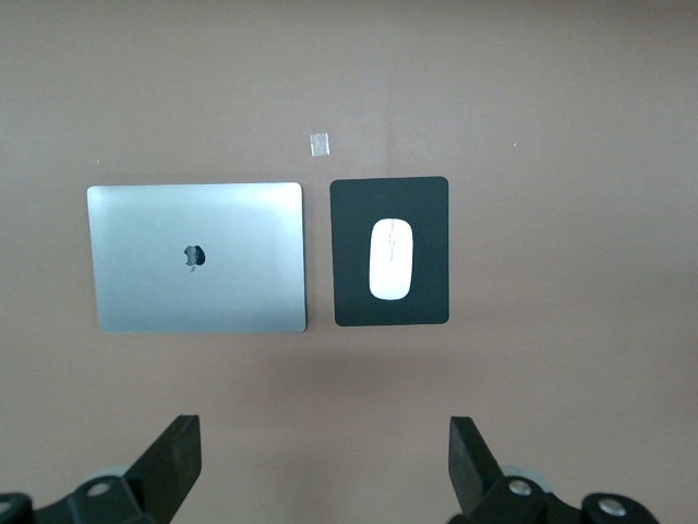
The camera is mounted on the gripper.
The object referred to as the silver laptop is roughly 12.0 in long.
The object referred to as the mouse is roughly 4.5 in long.
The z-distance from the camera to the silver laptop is 23.4 in.
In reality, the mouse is 2.3 in wide.
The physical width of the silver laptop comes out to 8.2 in.
